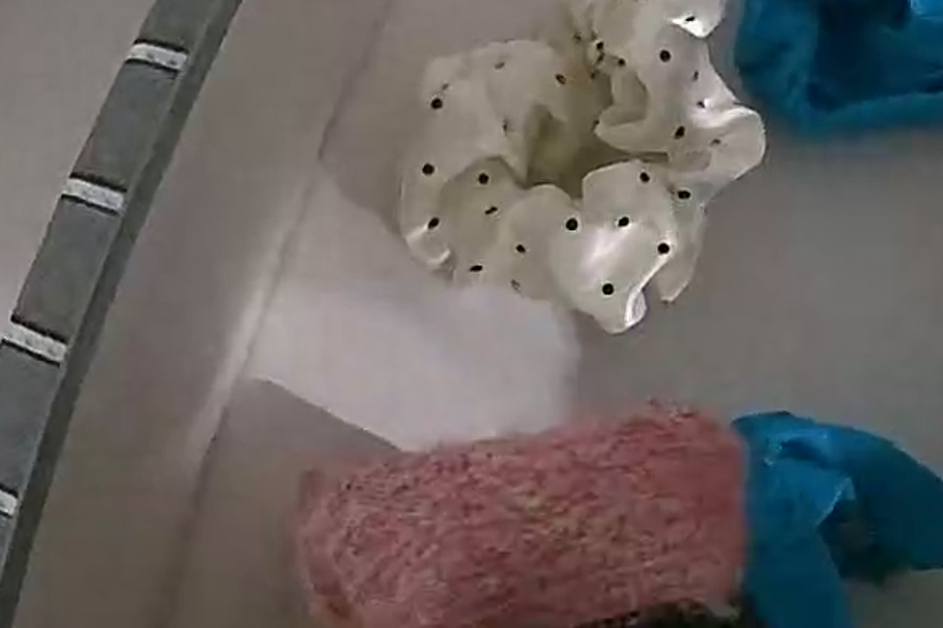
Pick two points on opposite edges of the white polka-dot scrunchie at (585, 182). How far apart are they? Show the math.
Actual size ≈ 7.0 cm
Edges: (420, 76), (738, 181)
Size in the image = √((738 − 420)² + (181 − 76)²) = 335 px
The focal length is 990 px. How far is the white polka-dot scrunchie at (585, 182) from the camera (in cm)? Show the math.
Depth = focal length × actual size ÷ size in the image = 990 × 7.0 ÷ 335 = 20.7 cm
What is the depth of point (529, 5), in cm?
23.9
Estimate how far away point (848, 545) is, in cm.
20.4
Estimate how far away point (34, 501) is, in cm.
12.3
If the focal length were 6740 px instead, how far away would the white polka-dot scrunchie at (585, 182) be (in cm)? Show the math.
Depth = focal length × actual size ÷ size in the image = 6740 × 7.0 ÷ 335 = 140.8 cm
